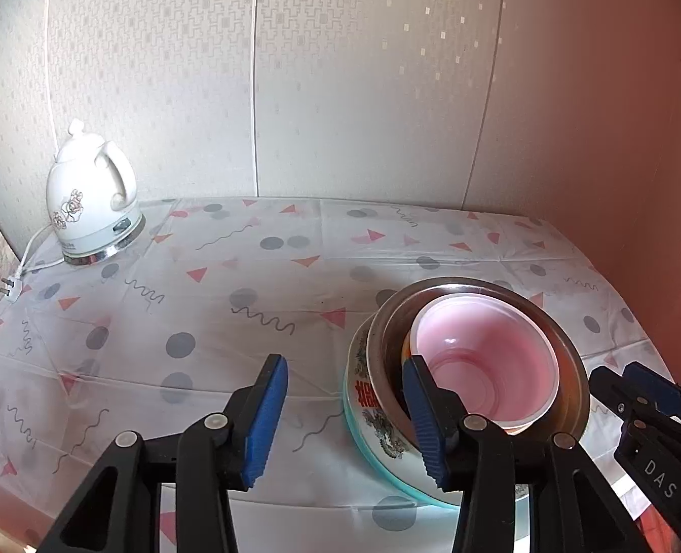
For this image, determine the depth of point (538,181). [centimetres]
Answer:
55.6 centimetres
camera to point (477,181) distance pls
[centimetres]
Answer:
54.9 centimetres
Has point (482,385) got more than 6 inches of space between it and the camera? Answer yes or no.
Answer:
yes
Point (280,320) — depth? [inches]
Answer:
11.7 inches
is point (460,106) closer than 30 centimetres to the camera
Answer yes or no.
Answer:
no
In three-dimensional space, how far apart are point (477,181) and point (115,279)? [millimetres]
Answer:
628 millimetres
